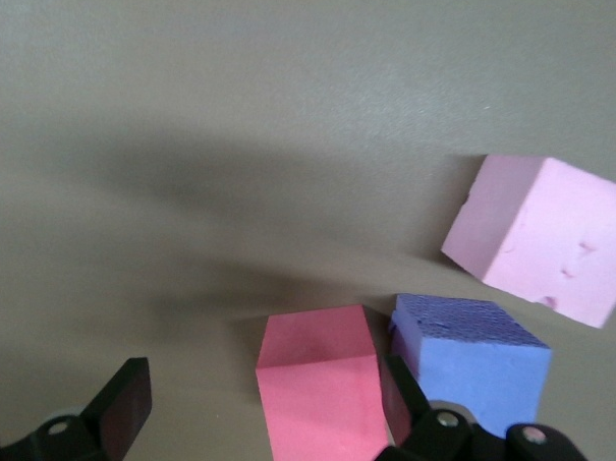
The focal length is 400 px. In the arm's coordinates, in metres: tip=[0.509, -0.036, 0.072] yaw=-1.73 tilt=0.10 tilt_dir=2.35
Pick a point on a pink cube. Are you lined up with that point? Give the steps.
Pink cube: at (533, 232)
Going straight down, the gripper lands at: (281, 290)
Error right in the image ≈ 0.116 m
Error up in the image ≈ 0.050 m
Image right, in the arm's axes = (cos(yaw), sin(yaw)) = (cos(-1.73), sin(-1.73)) = (-0.159, -0.987)
Image up, in the arm's axes = (-sin(yaw), cos(yaw)) = (0.987, -0.159)
Move = error right * image right + error up * image up = 0.116 * (-0.159, -0.987) + 0.050 * (0.987, -0.159) = (0.031, -0.122) m
Goal = tip + move = (0.509, -0.036) + (0.031, -0.122) = (0.540, -0.158) m
Length of the move = sqrt(0.031^2 + (-0.122)^2) = 0.126 m
Lined up (within 0.02 m)? 0.126 >= 0.02, so no
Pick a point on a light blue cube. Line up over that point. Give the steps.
Light blue cube: at (471, 358)
Going straight down, the gripper lands at: (281, 290)
Error right in the image ≈ 0.094 m
Error up in the image ≈ -0.011 m
Image right, in the arm's axes = (cos(yaw), sin(yaw)) = (cos(-1.73), sin(-1.73)) = (-0.159, -0.987)
Image up, in the arm's axes = (-sin(yaw), cos(yaw)) = (0.987, -0.159)
Move = error right * image right + error up * image up = 0.094 * (-0.159, -0.987) + (-0.011) * (0.987, -0.159) = (-0.026, -0.091) m
Goal = tip + move = (0.509, -0.036) + (-0.026, -0.091) = (0.483, -0.127) m
Length of the move = sqrt((-0.026)^2 + (-0.091)^2) = 0.095 m
Lined up before moving (within 0.02 m)? 0.095 >= 0.02, so no
